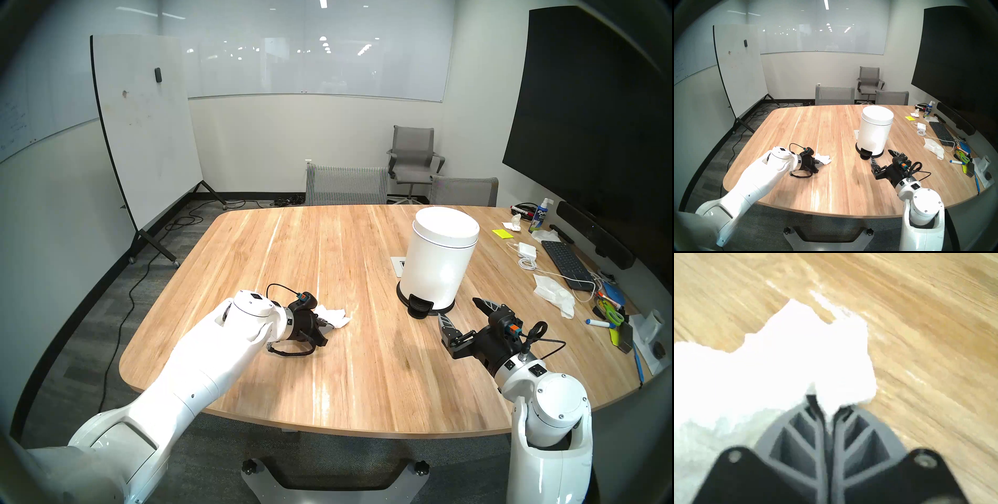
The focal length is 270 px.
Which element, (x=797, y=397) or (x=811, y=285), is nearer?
(x=797, y=397)

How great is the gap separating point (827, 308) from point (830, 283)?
0.026m

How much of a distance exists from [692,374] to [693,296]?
0.206 ft

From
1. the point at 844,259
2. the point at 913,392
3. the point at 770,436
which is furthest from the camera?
the point at 844,259

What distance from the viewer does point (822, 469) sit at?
0.257 ft

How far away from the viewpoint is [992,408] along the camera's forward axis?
0.450 feet

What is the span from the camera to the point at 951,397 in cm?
13.7

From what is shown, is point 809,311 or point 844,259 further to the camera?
point 844,259

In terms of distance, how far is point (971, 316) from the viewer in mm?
175

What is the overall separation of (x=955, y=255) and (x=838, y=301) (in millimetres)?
134

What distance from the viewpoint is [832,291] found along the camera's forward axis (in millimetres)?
169

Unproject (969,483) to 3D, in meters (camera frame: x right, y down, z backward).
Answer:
(0.057, 0.047, -0.115)

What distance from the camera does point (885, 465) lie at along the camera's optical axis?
0.076 metres

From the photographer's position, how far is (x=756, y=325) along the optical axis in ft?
0.474

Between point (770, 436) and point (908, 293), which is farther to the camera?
point (908, 293)

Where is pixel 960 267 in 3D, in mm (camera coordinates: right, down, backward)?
(106, -91, -208)

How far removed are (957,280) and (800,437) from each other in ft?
0.591

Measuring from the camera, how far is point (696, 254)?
171 millimetres

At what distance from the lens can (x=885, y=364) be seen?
0.469 feet

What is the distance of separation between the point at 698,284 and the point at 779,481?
0.141m

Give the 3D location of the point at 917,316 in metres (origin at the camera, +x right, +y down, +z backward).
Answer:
(0.053, -0.039, -0.167)

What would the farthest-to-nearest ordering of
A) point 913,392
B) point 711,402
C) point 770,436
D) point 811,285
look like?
point 811,285 > point 913,392 > point 711,402 > point 770,436

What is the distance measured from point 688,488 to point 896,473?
8.0 centimetres
